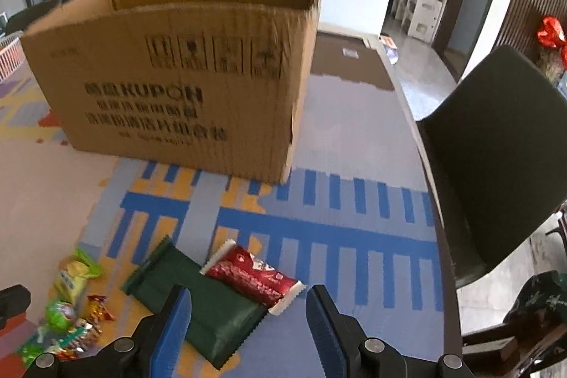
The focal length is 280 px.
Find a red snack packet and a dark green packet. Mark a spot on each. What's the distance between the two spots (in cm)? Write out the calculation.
Red snack packet: pixel (233, 264), depth ≈ 18.1 cm
Dark green packet: pixel (222, 316), depth ≈ 17.2 cm
Gap in the image plane ≈ 3.3 cm
Depth gap = 18.1 - 17.2 = 0.9 cm
Total distance = sqrt(gap in the image plane^2 + depth gap^2) = sqrt(3.3^2 + 0.9^2) = 3.4 cm
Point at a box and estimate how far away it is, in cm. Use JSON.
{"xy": [187, 67], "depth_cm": 15.0}
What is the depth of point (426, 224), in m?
0.219
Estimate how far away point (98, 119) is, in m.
0.211
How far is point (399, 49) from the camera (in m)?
2.118
